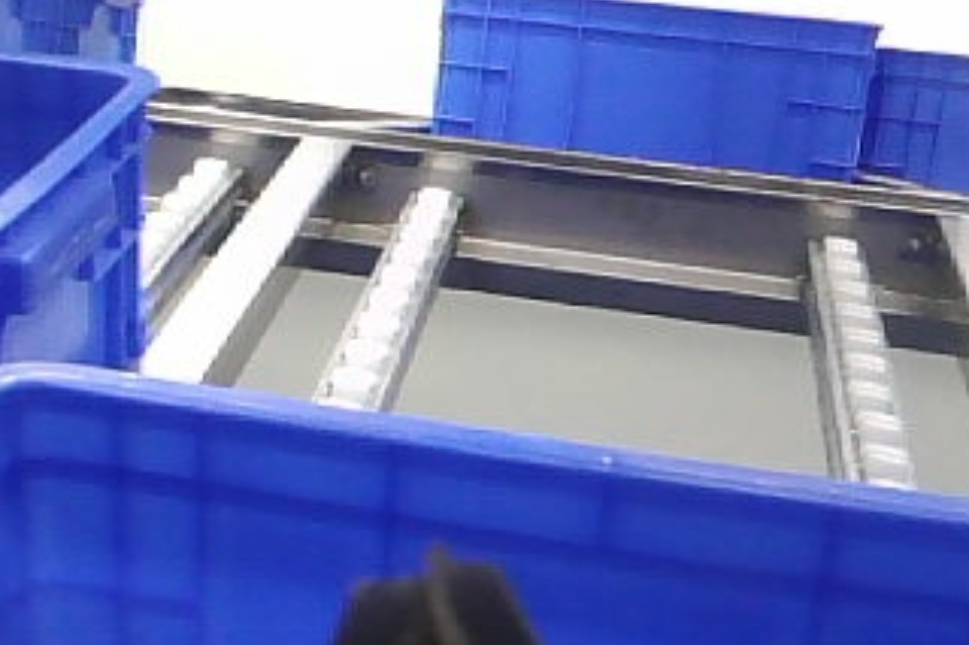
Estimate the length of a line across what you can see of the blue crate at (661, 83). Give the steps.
Real size ≈ 42.1 cm
Edge pixels: (442, 60), (863, 103)
Size in the image = sqrt((863 - 442)^2 + (103 - 60)^2) = 423 px
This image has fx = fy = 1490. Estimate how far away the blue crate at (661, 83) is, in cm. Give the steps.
Depth = focal length * real size / size in the image = 1490 * 42.1 / 423 = 148.3 cm
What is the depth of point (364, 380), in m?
0.864
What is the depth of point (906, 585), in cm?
46.7
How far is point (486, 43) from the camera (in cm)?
151.9
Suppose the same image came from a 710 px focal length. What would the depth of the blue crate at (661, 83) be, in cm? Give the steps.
Depth = focal length * real size / size in the image = 710 * 42.1 / 423 = 70.7 cm
